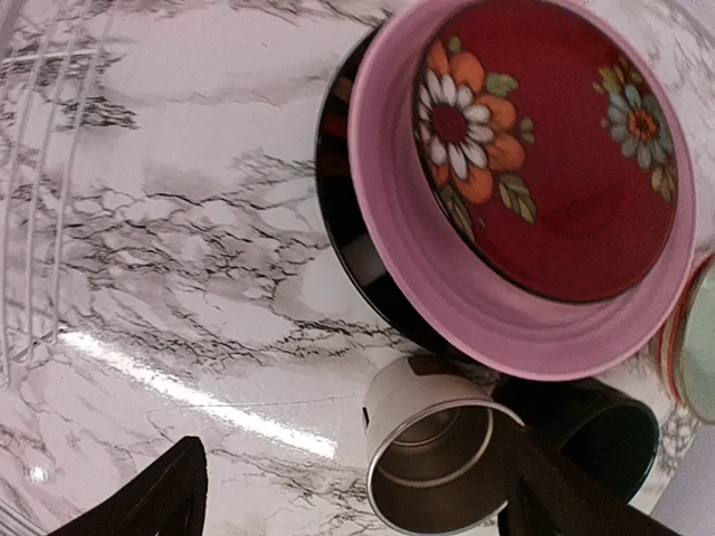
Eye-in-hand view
<question>need to line the fingers up with the floral red plate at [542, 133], which way, left or right?</question>
<answer>right</answer>
<question>how far left-right is the cup at [438, 432] relative to the hand
(in cm) Count right as positive.</question>
<answer>5.5</answer>
<question>what depth is the cup at [438, 432] at
(in cm)</question>
<answer>22.4</answer>
<question>In the eye-in-hand camera, how far vertically is the floral red plate from the gripper's approach line in cm? Count down as positive.</question>
<answer>-7.2</answer>
